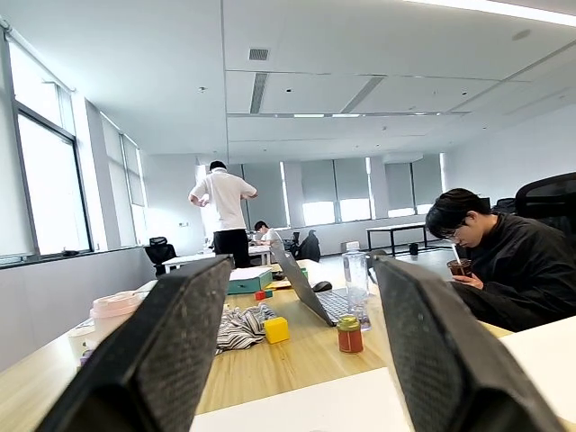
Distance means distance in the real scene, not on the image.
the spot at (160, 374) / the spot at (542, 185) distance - 59.0in
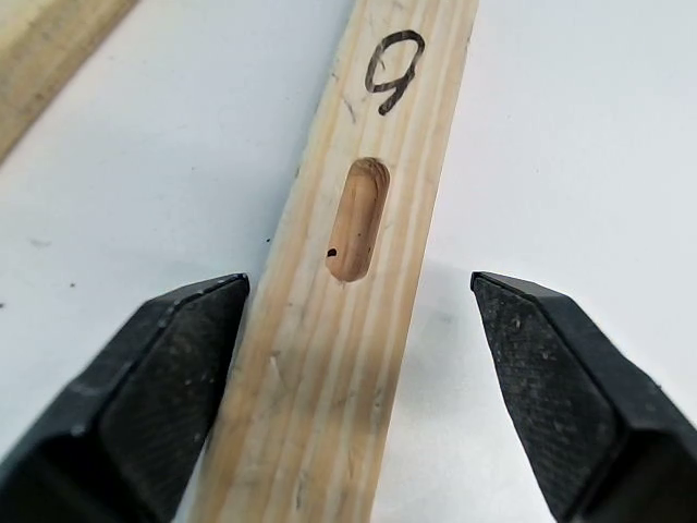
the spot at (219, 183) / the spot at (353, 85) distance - 2.1in
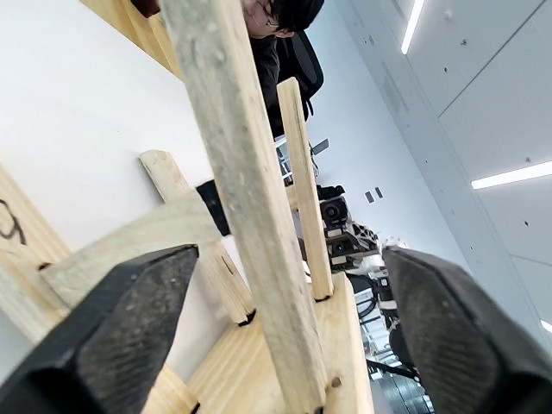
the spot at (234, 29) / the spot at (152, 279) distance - 2.6in
